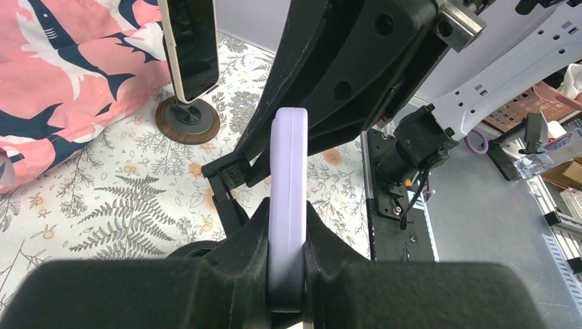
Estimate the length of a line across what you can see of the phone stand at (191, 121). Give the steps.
True size ≈ 9.2 cm
Edge pixels: (155, 118), (219, 124)
Apparent size = √((219 − 155)² + (124 − 118)²) = 64 px
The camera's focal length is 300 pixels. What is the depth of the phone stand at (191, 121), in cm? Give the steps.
Depth = focal length × true size / apparent size = 300 × 9.2 / 64 = 43.1 cm
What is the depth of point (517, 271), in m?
0.557
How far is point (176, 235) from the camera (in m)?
0.353
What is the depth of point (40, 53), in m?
0.341
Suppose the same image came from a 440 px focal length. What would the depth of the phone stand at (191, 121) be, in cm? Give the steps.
Depth = focal length × true size / apparent size = 440 × 9.2 / 64 = 63.2 cm
